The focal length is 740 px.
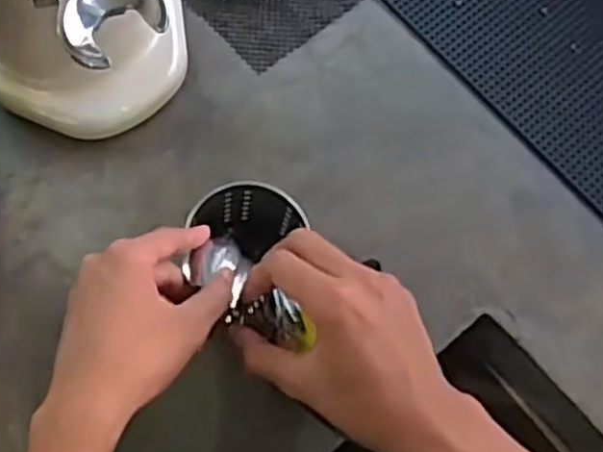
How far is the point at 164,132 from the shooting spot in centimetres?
68.2

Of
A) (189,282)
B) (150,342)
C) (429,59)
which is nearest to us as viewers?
(150,342)

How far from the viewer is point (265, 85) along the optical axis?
2.320 feet

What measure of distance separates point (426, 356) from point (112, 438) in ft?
0.616

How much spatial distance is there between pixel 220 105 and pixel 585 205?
342 mm

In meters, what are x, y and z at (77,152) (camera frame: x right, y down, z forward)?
(-0.208, -0.068, 0.669)

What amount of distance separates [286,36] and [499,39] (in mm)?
211

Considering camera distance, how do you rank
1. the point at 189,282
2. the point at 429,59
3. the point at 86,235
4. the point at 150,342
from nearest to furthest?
the point at 150,342, the point at 189,282, the point at 86,235, the point at 429,59

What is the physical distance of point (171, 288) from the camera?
19.64 inches

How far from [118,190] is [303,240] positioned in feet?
0.840

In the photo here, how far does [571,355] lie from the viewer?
664 millimetres

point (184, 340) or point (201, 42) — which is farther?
point (201, 42)

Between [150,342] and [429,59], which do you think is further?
[429,59]

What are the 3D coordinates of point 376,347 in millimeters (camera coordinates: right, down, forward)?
(40, 67, 429)

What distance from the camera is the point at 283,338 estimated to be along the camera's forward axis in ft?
1.645

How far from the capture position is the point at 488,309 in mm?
667

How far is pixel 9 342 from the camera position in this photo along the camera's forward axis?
63.2 cm

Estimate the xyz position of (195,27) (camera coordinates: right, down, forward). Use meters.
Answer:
(-0.104, -0.196, 0.713)

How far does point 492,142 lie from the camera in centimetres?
69.8

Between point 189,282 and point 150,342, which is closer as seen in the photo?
point 150,342

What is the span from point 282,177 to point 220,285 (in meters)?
0.224

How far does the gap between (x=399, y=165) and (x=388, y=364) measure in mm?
296

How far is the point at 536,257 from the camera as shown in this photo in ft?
2.223
